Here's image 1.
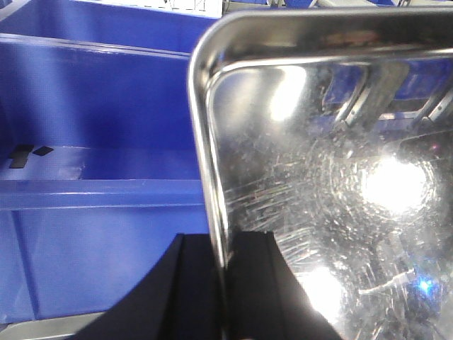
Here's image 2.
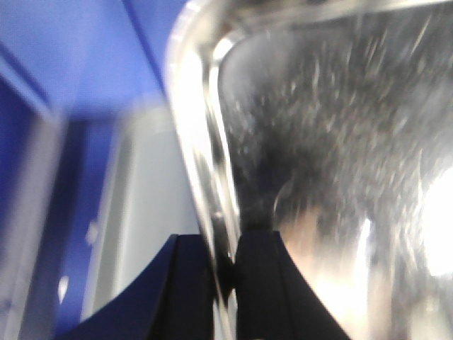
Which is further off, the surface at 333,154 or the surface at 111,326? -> surface at 333,154
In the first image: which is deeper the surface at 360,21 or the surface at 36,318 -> surface at 36,318
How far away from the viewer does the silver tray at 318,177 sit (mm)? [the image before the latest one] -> 164
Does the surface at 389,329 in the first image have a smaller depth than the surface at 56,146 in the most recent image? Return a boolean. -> true
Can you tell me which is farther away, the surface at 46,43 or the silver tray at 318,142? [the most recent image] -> surface at 46,43
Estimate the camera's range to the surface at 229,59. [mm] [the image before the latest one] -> 144
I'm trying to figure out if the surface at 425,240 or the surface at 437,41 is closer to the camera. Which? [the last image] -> surface at 437,41
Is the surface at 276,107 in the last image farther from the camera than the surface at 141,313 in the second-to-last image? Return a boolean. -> true
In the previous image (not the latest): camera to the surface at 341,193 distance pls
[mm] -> 167
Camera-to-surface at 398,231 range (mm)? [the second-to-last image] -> 176
